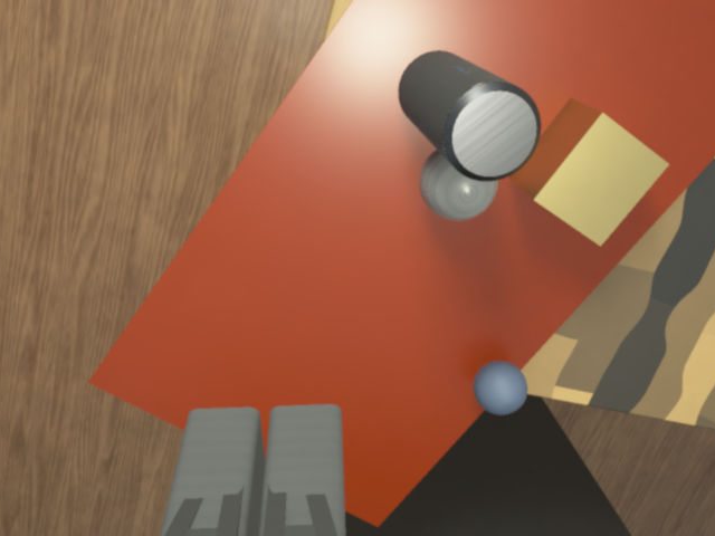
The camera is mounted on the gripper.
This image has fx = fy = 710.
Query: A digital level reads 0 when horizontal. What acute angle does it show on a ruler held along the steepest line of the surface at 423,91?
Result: 90°
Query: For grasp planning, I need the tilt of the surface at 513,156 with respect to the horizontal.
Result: 0°
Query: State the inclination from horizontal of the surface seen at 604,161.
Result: 0°
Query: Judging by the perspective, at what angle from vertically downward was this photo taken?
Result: 25°
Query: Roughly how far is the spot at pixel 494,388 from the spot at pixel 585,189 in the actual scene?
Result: 17 cm
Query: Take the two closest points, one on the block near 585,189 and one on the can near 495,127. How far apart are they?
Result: 6 cm
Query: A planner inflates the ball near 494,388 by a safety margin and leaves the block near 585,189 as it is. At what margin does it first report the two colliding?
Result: 12 cm
